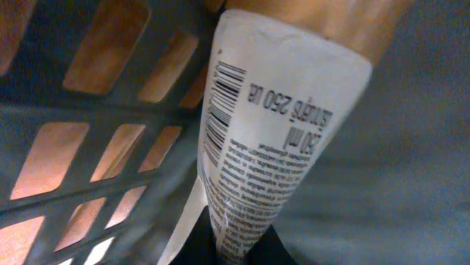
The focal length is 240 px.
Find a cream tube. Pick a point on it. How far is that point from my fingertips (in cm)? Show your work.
Where the fingertips would meet: at (233, 217), depth: about 9.5 cm
Cream tube: at (288, 78), depth: about 6.5 cm
Ahead = object depth - fingertip depth = 6.5 - 9.5 = -3.0 cm
Right of the fingertips: about 1.5 cm
Down from the fingertips: about -4.9 cm
Distance = sqrt(ahead^2 + right^2 + down^2) = sqrt((-3.0)^2 + 1.5^2 + (-4.9)^2) = 5.9 cm
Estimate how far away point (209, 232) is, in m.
0.070
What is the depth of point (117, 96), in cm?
6.9
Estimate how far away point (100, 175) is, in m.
0.085
